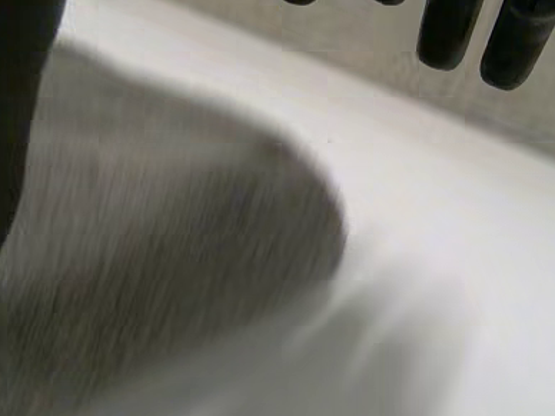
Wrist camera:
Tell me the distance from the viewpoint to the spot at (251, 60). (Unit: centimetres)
Approximately 63.5 centimetres.
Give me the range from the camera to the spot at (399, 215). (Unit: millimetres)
Roughly 374 millimetres.
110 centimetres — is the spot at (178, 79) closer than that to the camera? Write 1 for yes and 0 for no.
1
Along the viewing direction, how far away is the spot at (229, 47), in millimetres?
About 664 millimetres.
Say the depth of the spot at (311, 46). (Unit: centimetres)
Roughly 70.8 centimetres.
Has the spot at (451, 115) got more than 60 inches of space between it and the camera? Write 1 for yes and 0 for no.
0
